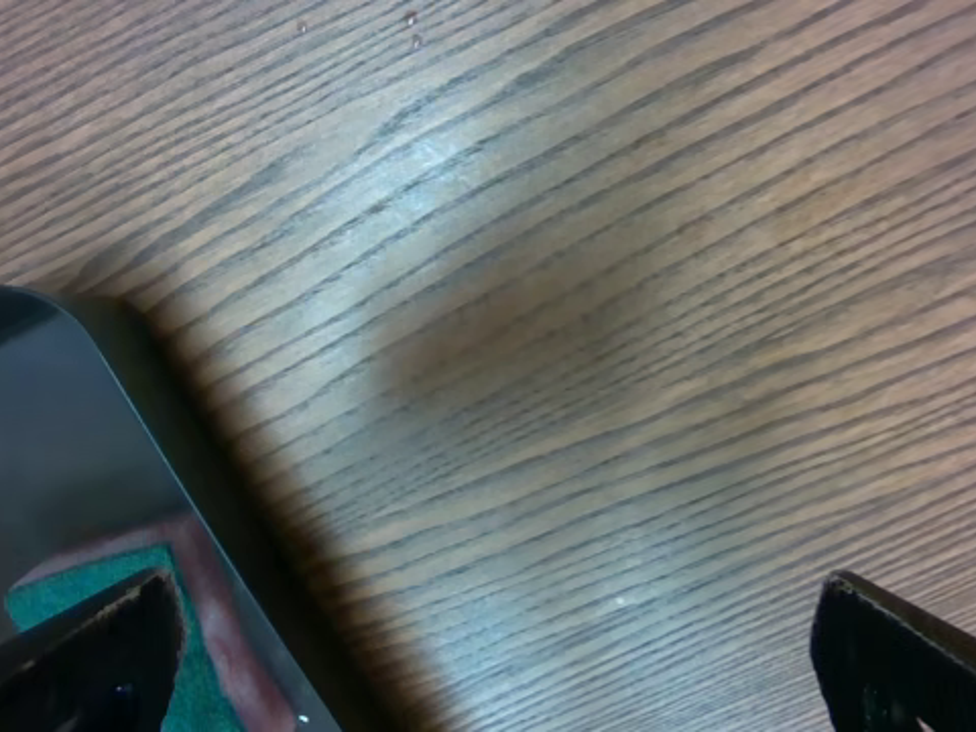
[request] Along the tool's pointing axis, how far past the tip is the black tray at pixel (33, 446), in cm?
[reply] In the gripper's forward direction, the gap from the tips to the black tray at pixel (33, 446) measures 11 centimeters.
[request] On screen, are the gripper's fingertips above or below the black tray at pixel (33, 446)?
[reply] The gripper's fingertips appear below the black tray at pixel (33, 446) in the image.
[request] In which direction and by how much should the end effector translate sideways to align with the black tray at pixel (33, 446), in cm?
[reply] Lining my fingers up with the black tray at pixel (33, 446) takes a sideways move of 15 centimeters to the left.
